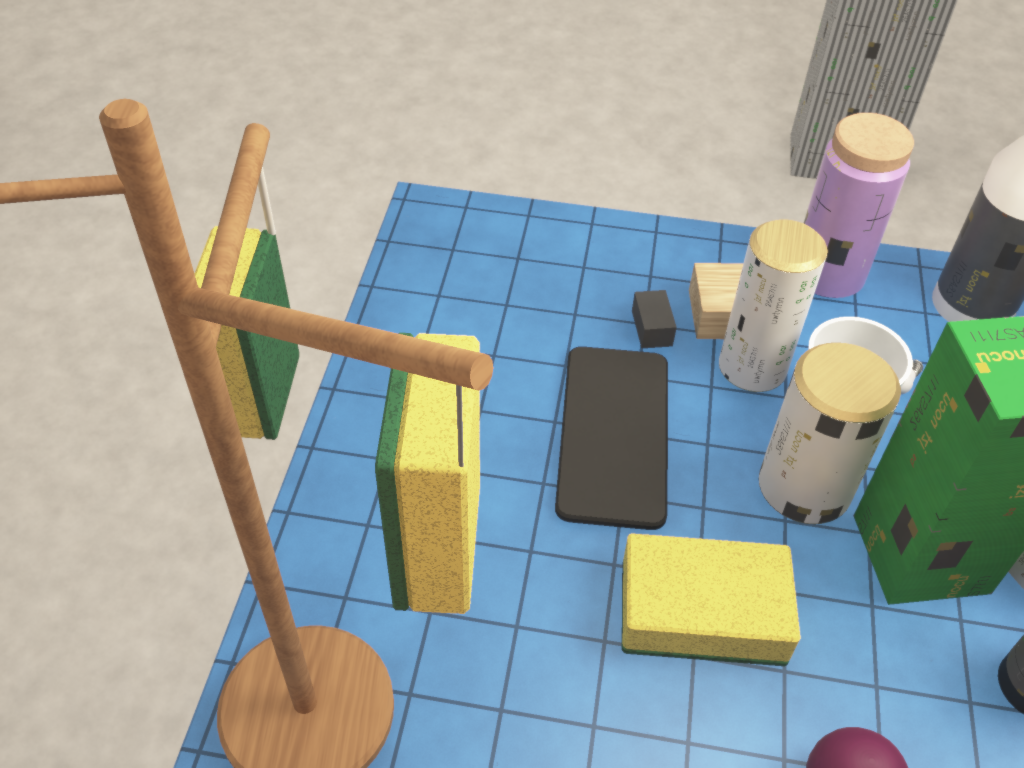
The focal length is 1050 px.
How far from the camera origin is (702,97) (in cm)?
260.6

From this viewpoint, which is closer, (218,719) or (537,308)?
(218,719)

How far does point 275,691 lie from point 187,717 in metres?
1.033

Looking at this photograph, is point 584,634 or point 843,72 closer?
point 584,634

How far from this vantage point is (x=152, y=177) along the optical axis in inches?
12.70

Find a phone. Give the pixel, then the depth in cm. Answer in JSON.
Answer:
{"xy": [614, 439], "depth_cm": 76.8}

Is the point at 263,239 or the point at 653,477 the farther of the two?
the point at 653,477

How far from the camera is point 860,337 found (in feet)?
2.515

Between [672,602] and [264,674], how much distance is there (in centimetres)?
25.3

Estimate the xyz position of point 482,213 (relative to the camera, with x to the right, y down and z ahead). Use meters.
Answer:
(-0.026, -0.152, 0.940)

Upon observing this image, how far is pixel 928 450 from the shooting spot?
0.622 meters

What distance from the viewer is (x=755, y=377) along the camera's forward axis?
793 mm

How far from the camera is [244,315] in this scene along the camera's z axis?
0.342 metres

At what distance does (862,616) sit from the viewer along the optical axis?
2.257 feet

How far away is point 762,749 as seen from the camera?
2.065 feet

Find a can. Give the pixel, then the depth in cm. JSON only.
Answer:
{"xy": [771, 304], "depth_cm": 73.5}

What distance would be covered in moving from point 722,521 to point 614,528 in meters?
0.076

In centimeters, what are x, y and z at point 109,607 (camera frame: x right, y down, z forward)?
(-63.9, 35.5, 167.1)

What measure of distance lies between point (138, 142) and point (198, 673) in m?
1.436
